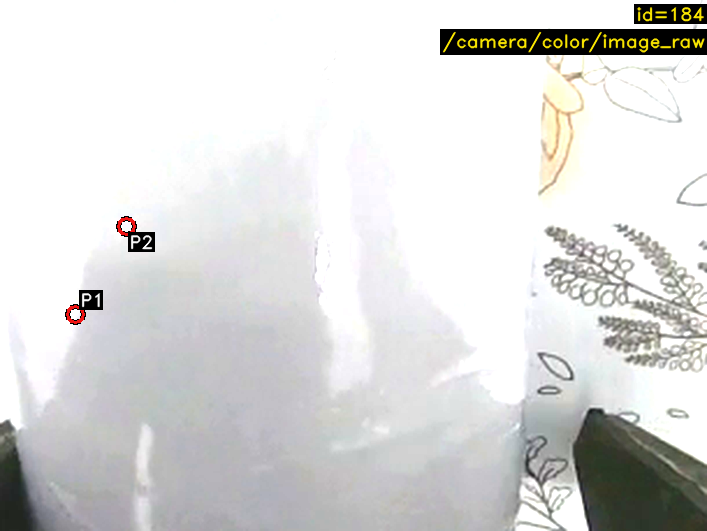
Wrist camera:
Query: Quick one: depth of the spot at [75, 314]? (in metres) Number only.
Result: 0.113
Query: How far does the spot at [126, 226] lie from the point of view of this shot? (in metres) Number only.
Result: 0.108
